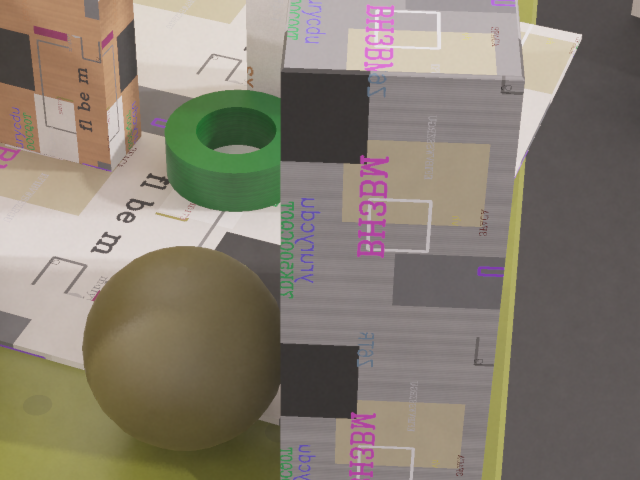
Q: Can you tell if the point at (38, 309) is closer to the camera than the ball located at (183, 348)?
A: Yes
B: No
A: B
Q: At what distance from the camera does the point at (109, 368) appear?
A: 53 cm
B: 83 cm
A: A
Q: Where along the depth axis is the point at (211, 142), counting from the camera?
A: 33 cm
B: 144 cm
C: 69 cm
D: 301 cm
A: C
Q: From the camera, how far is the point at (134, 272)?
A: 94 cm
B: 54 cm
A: B
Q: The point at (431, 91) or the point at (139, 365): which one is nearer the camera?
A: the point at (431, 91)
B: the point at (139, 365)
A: A
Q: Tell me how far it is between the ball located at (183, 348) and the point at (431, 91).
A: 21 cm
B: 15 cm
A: B
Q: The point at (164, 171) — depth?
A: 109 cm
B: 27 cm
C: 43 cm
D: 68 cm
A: D
